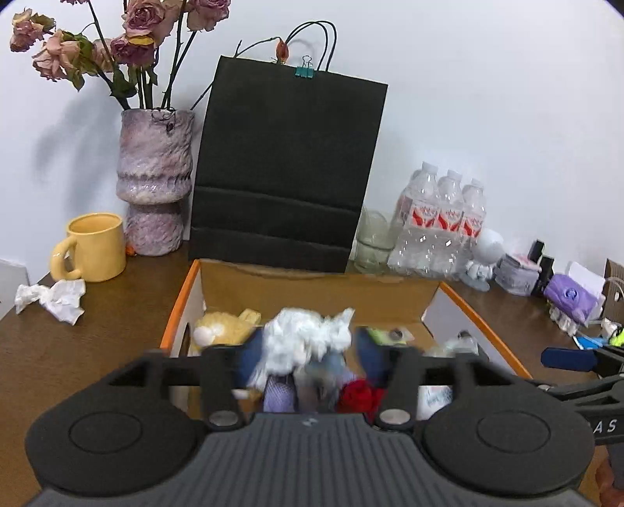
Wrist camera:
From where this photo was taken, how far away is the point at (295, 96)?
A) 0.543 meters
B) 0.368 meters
B
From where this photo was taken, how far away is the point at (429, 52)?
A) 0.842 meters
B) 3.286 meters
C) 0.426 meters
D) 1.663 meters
C
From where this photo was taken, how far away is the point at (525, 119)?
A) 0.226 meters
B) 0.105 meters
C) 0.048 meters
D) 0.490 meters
D
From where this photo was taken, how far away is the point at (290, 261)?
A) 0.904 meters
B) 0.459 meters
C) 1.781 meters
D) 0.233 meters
B
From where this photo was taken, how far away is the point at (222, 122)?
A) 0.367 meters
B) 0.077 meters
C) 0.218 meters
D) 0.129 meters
A
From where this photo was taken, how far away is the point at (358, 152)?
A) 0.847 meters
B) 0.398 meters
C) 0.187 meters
B
